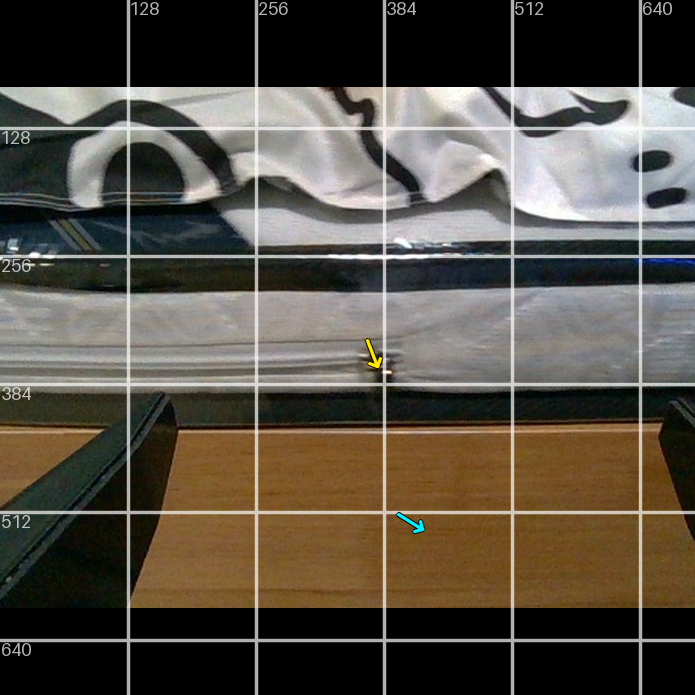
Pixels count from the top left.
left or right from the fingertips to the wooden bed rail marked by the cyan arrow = Right.
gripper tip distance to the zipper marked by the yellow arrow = 14 centimetres.
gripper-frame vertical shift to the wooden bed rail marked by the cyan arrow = Down by 16 centimetres.
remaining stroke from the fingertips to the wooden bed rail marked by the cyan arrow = 11 centimetres.
